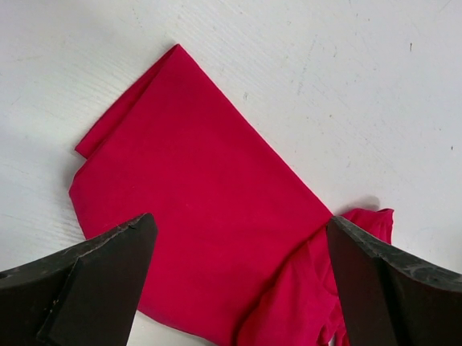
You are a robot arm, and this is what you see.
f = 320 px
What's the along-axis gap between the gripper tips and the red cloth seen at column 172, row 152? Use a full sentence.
The axial distance from the jaws to the red cloth seen at column 172, row 152 is 4 inches.

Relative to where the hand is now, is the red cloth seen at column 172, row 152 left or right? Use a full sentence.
To reach the red cloth seen at column 172, row 152, the hand has to go left.

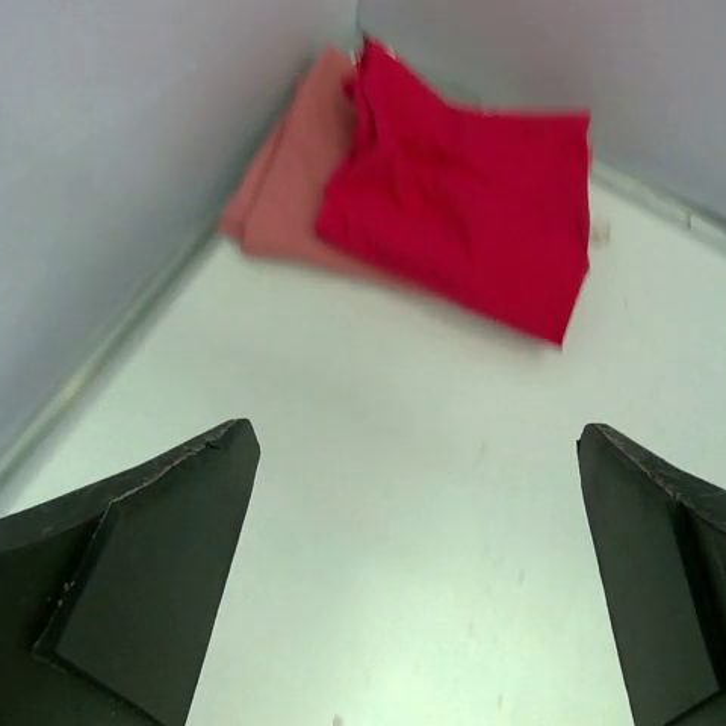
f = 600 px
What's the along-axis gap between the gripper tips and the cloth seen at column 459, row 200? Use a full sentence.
The axial distance from the jaws to the cloth seen at column 459, row 200 is 14 inches.

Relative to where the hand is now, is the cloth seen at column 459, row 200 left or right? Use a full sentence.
To reach the cloth seen at column 459, row 200, the hand has to go right.

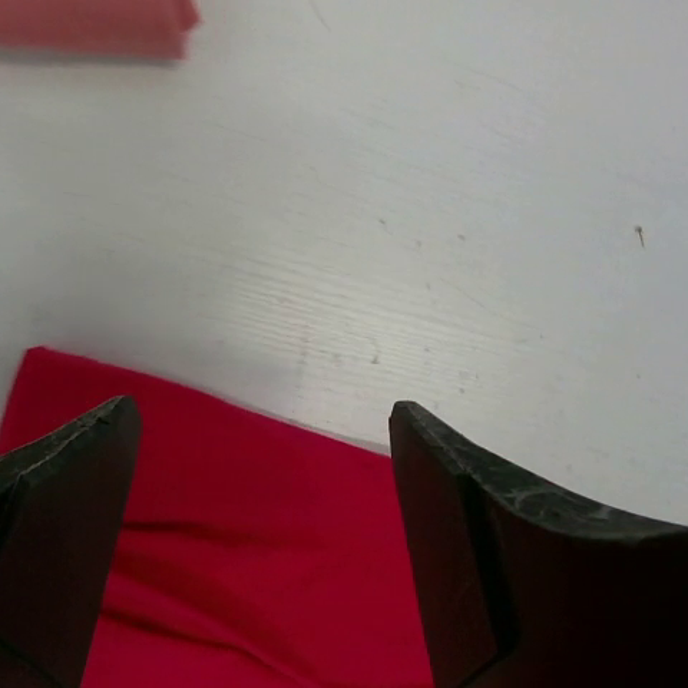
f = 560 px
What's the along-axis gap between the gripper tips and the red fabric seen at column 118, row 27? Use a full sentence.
The axial distance from the jaws to the red fabric seen at column 118, row 27 is 5 inches.

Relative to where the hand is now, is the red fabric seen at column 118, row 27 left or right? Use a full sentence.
To reach the red fabric seen at column 118, row 27, the hand has to go left.

